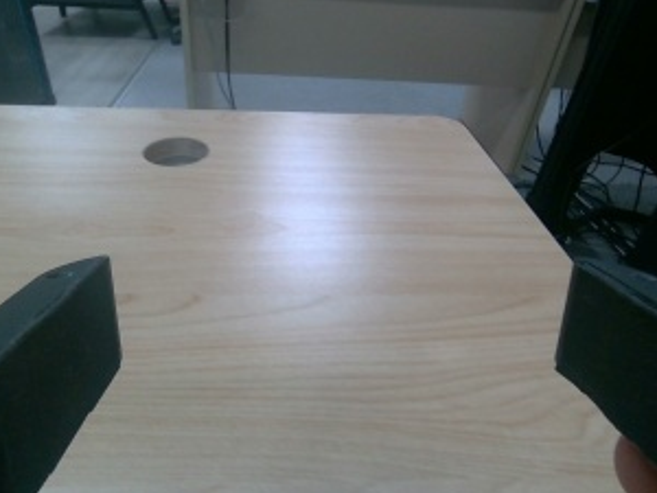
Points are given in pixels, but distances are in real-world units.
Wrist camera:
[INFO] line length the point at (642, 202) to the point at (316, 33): 1.25 m
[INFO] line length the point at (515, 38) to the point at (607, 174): 0.66 m
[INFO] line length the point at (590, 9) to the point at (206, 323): 1.72 m
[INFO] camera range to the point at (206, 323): 0.23 m
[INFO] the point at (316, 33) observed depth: 1.45 m
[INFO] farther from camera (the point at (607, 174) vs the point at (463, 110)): the point at (463, 110)
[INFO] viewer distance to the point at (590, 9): 1.50 m
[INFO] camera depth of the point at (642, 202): 1.70 m
